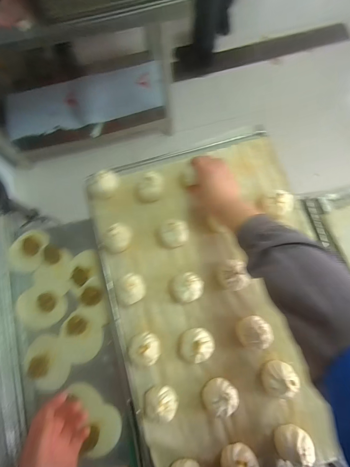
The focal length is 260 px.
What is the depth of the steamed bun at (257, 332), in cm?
43.6
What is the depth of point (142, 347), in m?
0.415
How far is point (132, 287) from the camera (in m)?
0.440
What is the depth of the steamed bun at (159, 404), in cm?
41.6
